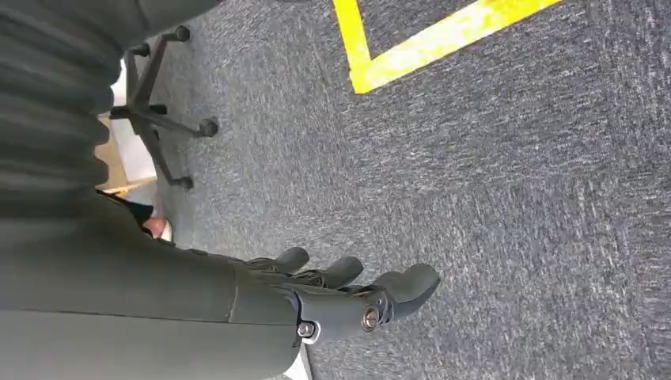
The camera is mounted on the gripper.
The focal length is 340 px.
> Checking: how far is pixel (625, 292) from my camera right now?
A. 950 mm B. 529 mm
B
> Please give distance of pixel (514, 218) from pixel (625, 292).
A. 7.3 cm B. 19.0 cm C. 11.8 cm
B
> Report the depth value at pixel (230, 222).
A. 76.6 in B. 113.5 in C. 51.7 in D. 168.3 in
C
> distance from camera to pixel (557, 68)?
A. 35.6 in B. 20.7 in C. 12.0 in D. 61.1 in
B
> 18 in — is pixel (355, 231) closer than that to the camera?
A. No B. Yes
A
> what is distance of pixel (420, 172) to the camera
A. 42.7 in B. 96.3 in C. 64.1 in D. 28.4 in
D
